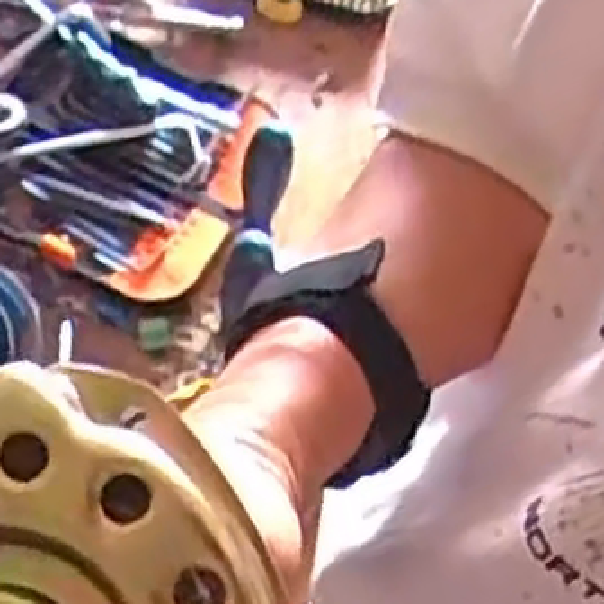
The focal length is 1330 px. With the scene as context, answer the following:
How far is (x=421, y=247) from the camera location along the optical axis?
0.455m

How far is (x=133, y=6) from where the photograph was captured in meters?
1.161

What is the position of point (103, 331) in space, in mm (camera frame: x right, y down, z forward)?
(-146, 22, 970)

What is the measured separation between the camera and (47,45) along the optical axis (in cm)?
110.9

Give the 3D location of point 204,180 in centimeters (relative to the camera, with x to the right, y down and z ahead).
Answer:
(-7.8, -9.6, 105.0)

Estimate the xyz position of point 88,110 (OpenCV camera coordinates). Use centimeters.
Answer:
(-17.2, -15.5, 106.1)

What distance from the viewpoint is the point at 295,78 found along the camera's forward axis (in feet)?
3.690

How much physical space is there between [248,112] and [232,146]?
0.117ft

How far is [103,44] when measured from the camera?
110.5 centimetres

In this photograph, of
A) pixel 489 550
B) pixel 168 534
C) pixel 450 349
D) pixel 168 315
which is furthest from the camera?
pixel 168 315

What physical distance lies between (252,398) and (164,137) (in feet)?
2.311

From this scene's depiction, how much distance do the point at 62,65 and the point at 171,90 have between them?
11.5cm

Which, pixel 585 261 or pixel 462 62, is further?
pixel 462 62

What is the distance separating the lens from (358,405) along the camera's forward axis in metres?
0.407

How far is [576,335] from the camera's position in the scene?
440 mm

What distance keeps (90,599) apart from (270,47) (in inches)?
39.47

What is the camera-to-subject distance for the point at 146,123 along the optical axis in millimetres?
1065

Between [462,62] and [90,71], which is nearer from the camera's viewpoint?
[462,62]

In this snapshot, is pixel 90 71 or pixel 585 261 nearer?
pixel 585 261

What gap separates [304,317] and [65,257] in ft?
1.994

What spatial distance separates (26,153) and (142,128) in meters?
0.098

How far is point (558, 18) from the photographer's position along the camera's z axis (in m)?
0.413

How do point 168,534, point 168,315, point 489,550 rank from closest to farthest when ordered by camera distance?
point 168,534
point 489,550
point 168,315
